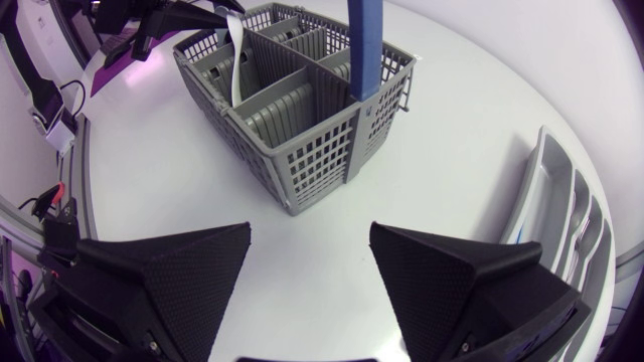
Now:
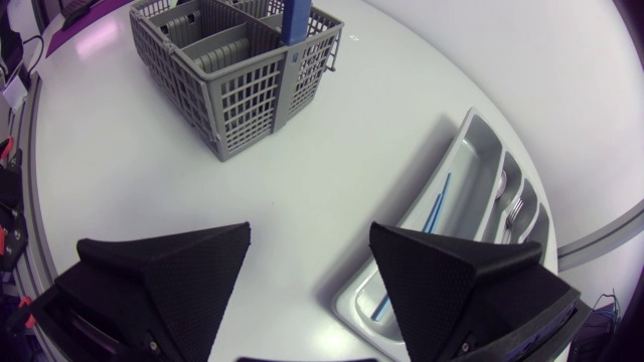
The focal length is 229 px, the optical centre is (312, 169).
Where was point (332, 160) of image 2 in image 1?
[413, 203]
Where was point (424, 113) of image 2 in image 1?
[496, 134]
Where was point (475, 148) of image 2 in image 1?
[547, 168]
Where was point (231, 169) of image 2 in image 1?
[304, 224]
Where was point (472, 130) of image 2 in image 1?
[545, 151]
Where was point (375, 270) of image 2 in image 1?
hidden
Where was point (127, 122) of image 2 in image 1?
[182, 168]
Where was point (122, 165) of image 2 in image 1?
[181, 217]
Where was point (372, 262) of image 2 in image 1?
hidden
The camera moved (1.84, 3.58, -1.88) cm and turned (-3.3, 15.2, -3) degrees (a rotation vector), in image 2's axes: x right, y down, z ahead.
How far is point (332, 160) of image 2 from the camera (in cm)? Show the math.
Match in image 1: (413, 203)
Lens distortion: too large to triangulate
Estimated depth ~ 25.5 cm
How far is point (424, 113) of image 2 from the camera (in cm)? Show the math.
Match in image 1: (496, 134)
Lens distortion: too large to triangulate
Estimated depth ~ 34.1 cm
